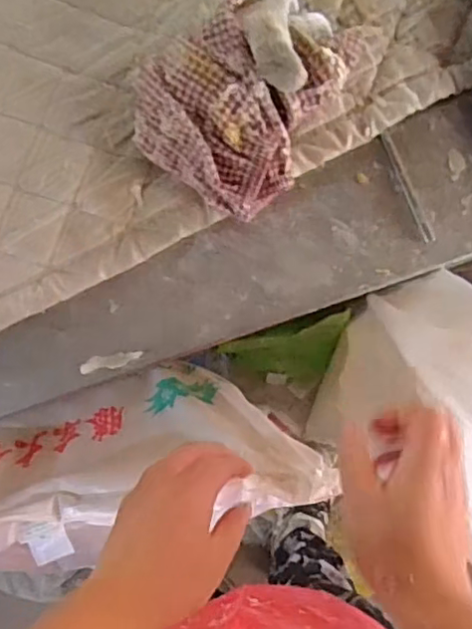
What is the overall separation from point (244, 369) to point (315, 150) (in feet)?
2.726

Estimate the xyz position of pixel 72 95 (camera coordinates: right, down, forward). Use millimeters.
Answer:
(-115, -153, 436)

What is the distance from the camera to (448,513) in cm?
34.0

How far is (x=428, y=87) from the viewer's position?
1.401 ft

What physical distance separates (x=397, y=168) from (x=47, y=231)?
24.9 centimetres

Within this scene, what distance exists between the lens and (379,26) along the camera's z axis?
1.420 ft

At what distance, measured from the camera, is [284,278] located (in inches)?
17.19

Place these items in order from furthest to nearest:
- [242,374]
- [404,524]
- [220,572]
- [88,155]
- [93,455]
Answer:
[242,374], [93,455], [88,155], [220,572], [404,524]

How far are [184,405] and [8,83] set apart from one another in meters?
0.350

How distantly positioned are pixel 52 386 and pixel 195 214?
15.9 centimetres

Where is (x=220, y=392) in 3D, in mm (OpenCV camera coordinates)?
(-17, 85, 663)

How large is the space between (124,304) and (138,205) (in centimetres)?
7.0

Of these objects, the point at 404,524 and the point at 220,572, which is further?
the point at 220,572

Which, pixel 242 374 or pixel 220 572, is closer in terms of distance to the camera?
pixel 220 572

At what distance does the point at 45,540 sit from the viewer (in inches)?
21.05

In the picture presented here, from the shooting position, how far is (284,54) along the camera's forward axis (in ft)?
1.194

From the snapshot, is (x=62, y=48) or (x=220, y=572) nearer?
(x=220, y=572)

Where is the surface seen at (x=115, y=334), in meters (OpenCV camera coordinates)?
(-0.086, 0.015, 0.435)

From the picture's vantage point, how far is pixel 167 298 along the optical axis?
1.422 feet

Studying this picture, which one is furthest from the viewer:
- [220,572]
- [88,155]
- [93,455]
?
[93,455]

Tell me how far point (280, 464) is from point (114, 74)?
0.313m

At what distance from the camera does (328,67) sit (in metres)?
0.381

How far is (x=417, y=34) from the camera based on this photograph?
43.3cm
